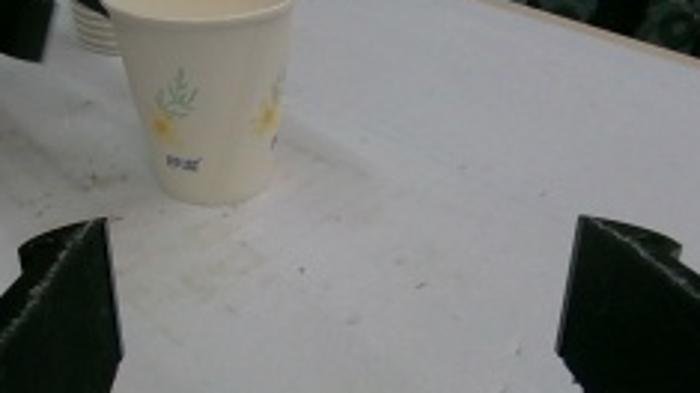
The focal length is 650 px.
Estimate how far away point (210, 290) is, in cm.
23.5
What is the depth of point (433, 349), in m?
0.21
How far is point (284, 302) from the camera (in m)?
0.23
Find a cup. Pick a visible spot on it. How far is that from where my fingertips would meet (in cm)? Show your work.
Where the fingertips would meet: at (339, 331), depth: about 11.2 cm
Cup: at (177, 52), depth: about 22.4 cm
Ahead = object depth - fingertip depth = 22.4 - 11.2 = 11.2 cm
Right of the fingertips: about -4.7 cm
Down from the fingertips: about -9.0 cm
Distance = sqrt(ahead^2 + right^2 + down^2) = sqrt(11.2^2 + (-4.7)^2 + (-9.0)^2) = 15.1 cm
